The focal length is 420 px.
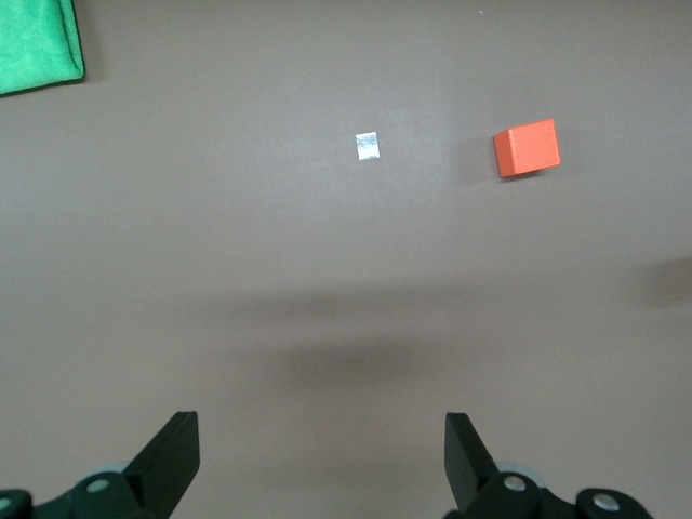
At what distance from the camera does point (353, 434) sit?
53.3cm

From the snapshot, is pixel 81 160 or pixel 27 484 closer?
pixel 81 160

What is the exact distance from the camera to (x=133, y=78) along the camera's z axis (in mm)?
486

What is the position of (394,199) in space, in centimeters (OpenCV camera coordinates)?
(5.3, -7.7, 49.8)

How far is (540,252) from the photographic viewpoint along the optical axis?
0.503 m

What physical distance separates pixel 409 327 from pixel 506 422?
17.6 centimetres

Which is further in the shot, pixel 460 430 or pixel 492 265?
pixel 492 265

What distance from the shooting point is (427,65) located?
479mm

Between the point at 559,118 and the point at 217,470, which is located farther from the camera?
the point at 217,470

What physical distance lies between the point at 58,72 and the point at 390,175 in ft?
1.288

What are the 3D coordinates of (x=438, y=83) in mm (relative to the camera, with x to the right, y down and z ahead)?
(103, -208, 481)

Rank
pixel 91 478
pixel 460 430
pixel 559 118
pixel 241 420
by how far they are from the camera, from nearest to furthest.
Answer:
pixel 91 478
pixel 460 430
pixel 559 118
pixel 241 420

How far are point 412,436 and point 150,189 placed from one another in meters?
0.445

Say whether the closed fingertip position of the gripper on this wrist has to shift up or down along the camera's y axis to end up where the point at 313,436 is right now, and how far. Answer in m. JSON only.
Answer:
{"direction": "down", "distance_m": 0.158}

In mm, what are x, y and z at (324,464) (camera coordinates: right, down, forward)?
(-32, 258, 538)

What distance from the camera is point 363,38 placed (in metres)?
0.477

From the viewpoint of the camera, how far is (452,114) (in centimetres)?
48.5

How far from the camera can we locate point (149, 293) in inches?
20.30

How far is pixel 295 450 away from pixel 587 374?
381mm

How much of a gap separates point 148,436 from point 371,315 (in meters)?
0.329

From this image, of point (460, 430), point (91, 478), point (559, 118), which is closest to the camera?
point (91, 478)

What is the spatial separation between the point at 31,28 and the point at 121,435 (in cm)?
48.9

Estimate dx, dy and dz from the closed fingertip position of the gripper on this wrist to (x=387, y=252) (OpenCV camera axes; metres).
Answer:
(0.056, -0.076, 0.341)

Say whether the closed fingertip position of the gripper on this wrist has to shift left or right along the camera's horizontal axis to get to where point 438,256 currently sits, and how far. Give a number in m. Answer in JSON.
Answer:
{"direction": "right", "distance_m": 0.117}

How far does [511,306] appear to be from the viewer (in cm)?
51.1

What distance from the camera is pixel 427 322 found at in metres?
0.515

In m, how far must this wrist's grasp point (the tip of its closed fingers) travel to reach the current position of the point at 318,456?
0.417
